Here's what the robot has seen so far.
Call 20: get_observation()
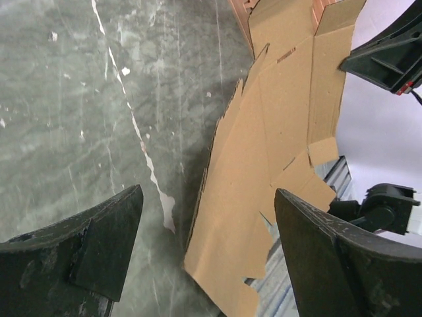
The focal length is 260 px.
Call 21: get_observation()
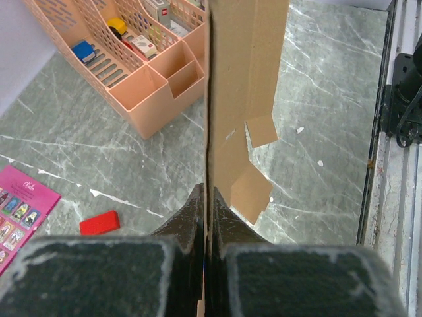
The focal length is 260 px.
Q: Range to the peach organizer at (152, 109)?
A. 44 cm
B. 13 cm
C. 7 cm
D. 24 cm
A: A
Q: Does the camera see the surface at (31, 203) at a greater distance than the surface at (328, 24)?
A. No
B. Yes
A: A
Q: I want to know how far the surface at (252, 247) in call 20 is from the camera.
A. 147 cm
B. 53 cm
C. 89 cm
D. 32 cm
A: D
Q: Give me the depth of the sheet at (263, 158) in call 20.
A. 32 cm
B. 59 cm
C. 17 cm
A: A
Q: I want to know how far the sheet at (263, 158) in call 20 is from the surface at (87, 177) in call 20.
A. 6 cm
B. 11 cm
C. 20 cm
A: C
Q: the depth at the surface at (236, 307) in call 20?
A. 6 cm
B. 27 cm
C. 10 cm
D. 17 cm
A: B
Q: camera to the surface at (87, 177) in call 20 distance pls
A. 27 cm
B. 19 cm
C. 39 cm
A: B
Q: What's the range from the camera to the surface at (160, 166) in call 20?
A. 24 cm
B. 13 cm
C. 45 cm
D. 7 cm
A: A
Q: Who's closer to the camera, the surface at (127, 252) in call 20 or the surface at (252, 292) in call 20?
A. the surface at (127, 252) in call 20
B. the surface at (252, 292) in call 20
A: A
